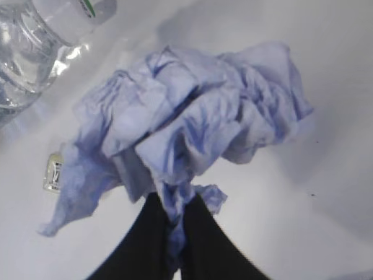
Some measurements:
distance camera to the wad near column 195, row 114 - 9.6 cm
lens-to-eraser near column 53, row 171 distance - 20.2 cm
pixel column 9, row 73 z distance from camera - 18.4 cm
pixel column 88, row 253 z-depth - 21.4 cm
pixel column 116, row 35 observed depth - 20.2 cm
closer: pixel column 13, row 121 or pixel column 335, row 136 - pixel column 335, row 136
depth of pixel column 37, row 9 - 16.8 cm
